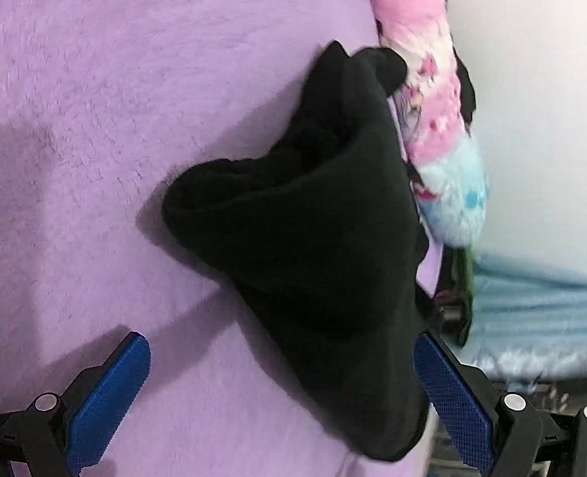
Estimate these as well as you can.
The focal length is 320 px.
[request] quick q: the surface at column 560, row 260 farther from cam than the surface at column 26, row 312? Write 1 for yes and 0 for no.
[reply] 1
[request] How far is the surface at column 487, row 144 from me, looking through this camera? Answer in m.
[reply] Seen from the camera, the surface at column 487, row 144 lies at a depth of 1.054 metres.
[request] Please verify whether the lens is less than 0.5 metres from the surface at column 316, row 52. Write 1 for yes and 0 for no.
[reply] 1
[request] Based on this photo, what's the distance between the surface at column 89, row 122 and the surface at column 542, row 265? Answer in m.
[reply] Measured point to point, the surface at column 89, row 122 and the surface at column 542, row 265 are 1.771 metres apart.
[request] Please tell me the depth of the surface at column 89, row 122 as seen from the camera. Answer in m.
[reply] The surface at column 89, row 122 sits 0.110 metres from the camera.
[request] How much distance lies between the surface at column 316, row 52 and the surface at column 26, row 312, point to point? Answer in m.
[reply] Measured in 3D, the distance from the surface at column 316, row 52 to the surface at column 26, row 312 is 0.340 metres.
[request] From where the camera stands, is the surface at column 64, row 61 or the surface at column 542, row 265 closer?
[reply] Comparing the surface at column 64, row 61 with the surface at column 542, row 265, the nearer to the camera is the surface at column 64, row 61.
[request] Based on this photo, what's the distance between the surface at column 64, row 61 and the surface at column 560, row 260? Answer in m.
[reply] The Euclidean distance from the surface at column 64, row 61 to the surface at column 560, row 260 measures 1.791 metres.
